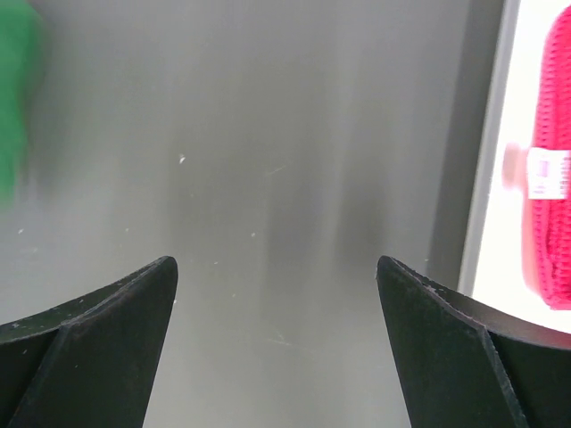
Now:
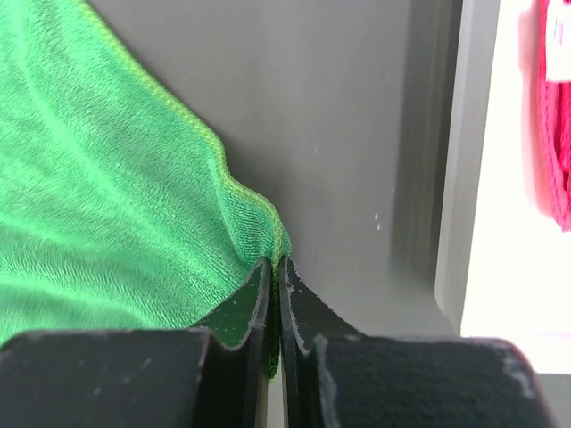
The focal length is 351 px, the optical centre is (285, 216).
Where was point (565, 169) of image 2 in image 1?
[553, 262]
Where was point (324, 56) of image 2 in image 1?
[380, 159]
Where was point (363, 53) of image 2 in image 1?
[409, 160]
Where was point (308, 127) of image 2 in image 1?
[363, 207]
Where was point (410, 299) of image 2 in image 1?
hidden
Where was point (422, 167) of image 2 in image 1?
[449, 245]
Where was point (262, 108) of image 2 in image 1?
[332, 190]
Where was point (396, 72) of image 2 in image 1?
[433, 175]
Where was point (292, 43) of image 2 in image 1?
[358, 148]
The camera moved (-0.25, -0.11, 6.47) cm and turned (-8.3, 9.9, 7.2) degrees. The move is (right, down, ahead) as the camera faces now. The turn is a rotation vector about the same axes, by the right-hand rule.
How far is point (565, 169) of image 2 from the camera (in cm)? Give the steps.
Match in image 1: (553, 262)
Lens distortion: small
Without the rotation = (553, 262) rotated by (8.3, -9.9, -7.2) degrees = (467, 182)
Parallax in x = 467 - 565 = -98 px
Pixels from centre = 467 - 285 = 182 px
Depth = (focal length · move right - pixels from centre · move ahead) / parallax = (351 · (-0.25) - 182 · 6.47) / (-98) = (-87.75 - 1177.54) / (-98) = -1265.29 / (-98) = 12.9 cm
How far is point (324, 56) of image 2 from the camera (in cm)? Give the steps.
Match in image 1: (380, 159)
Lens distortion: small
Without the rotation = (380, 159) rotated by (8.3, -9.9, -7.2) degrees = (308, 100)
Parallax in y = 100 - 56 = 44 px
Pixels from centre = 100 - 216 = -116 px
Depth = (focal length · move down - pixels from centre · move ahead) / parallax = (351 · (-0.11) - (-116) · 6.47) / 44 = (-38.61 - (-750.52)) / 44 = 711.91 / 44 = 16.2 cm
